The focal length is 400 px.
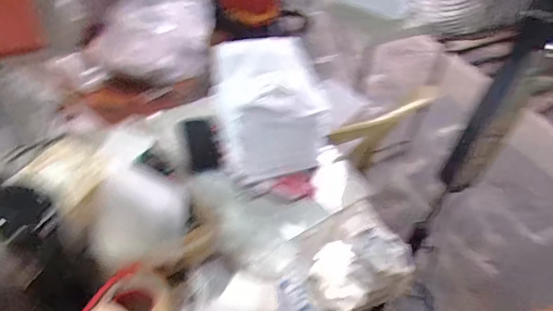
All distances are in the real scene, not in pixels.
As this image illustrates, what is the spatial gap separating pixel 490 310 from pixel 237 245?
1134 mm

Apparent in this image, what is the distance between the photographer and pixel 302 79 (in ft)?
2.81

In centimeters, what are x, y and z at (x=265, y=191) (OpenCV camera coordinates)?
(-2.2, 7.5, 83.4)

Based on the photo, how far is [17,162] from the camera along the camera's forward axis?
0.86 meters

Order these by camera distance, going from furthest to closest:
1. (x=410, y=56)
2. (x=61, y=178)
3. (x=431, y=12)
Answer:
(x=410, y=56) → (x=431, y=12) → (x=61, y=178)

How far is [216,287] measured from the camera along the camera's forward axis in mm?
659

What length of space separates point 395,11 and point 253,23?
2.157ft

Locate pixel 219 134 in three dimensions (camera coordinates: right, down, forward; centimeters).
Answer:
(-13.4, -4.9, 94.6)

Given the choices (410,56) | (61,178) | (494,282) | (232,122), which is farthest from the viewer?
(410,56)

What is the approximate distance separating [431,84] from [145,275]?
7.282ft

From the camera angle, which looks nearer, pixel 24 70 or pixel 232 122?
pixel 232 122

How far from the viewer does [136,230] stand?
0.67 m

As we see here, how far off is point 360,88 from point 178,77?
1.14 m

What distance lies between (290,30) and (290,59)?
2077 mm

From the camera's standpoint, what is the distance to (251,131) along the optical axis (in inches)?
30.00

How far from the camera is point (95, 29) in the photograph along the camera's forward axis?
8.106 ft

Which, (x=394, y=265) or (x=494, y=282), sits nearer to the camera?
(x=394, y=265)

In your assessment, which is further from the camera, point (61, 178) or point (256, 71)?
point (256, 71)

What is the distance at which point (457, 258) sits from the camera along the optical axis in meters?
1.56

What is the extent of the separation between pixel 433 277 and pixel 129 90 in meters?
1.75

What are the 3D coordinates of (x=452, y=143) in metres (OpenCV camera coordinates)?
(0.882, -0.062, 2.019)

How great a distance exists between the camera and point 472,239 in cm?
162.7

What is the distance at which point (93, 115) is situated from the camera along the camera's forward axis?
207.0 cm
